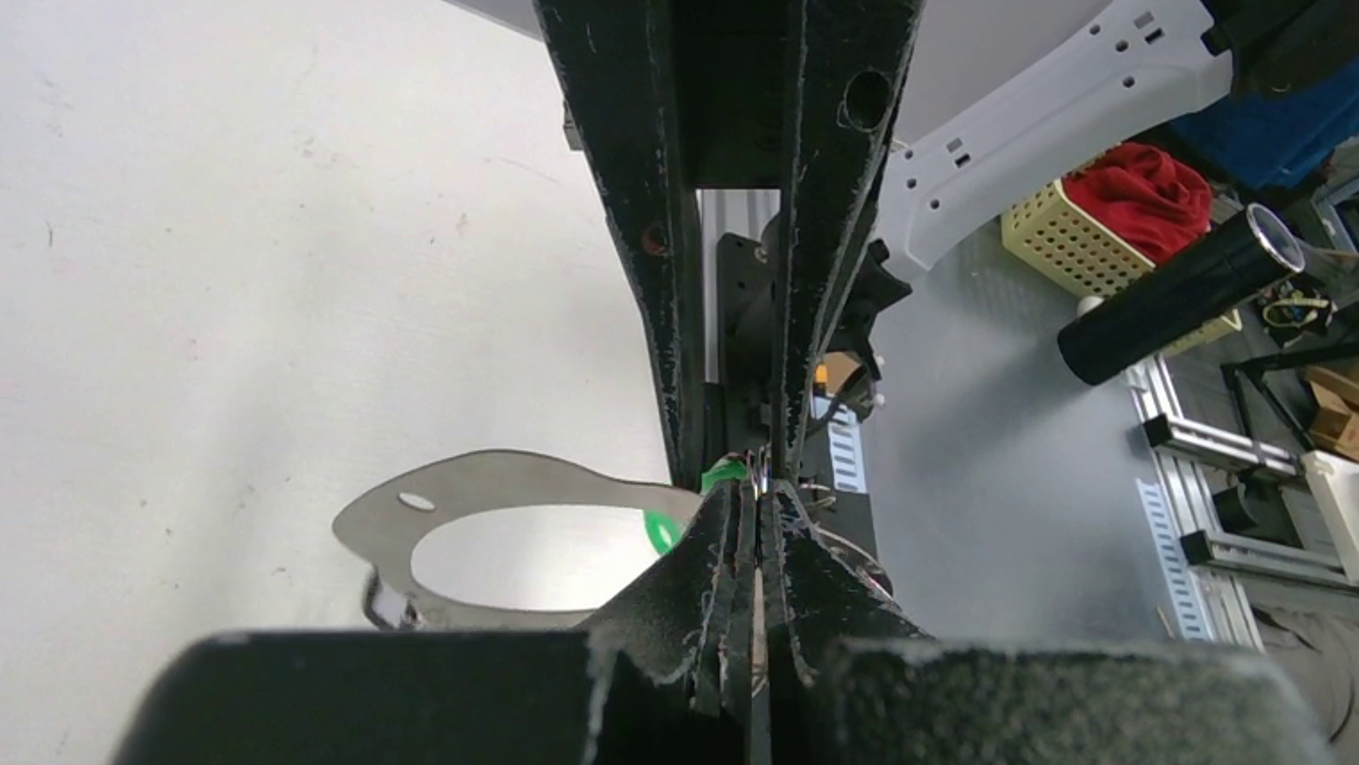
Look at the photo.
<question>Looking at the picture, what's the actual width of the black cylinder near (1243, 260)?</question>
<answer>around 6.4 centimetres</answer>
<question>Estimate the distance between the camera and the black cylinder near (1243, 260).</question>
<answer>around 64.5 centimetres</answer>
